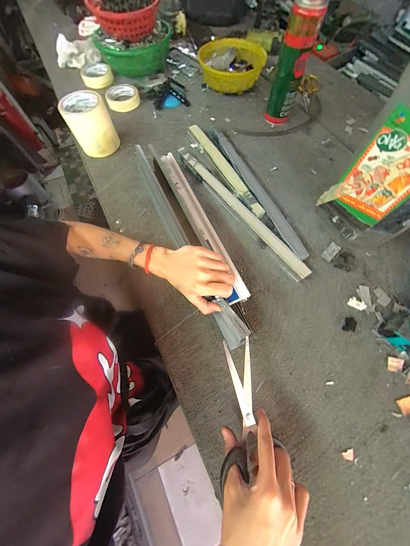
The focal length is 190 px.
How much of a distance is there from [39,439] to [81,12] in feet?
4.220

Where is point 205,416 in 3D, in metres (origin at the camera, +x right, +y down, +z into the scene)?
(0.001, 0.209, 0.278)

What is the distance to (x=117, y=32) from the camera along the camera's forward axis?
515 mm

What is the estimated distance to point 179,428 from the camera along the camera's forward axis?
1.147 meters

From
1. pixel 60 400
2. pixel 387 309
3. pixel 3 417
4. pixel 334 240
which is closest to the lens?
pixel 3 417

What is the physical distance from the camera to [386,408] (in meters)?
0.279

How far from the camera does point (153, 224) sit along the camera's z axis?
40.7cm

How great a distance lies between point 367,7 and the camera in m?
1.267

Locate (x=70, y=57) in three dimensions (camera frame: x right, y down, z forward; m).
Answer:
(-0.414, -0.667, 0.592)

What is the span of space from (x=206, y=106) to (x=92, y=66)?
1.294 ft

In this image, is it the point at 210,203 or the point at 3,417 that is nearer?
the point at 3,417

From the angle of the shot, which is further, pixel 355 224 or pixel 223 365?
pixel 355 224

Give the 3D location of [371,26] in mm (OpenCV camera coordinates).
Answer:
(983, -1456, 1130)

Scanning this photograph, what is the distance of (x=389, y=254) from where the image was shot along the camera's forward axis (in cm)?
36.9

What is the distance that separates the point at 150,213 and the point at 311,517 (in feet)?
1.740

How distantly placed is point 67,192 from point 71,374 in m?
2.082

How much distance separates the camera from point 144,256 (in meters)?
0.302

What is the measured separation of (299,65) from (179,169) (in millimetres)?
345

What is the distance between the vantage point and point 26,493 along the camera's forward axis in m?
0.139

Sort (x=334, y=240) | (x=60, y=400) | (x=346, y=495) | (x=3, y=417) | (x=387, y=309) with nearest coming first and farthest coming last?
(x=3, y=417) < (x=60, y=400) < (x=346, y=495) < (x=387, y=309) < (x=334, y=240)

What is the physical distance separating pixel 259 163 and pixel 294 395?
490mm

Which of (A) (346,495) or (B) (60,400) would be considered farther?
(A) (346,495)

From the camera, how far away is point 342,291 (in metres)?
0.347
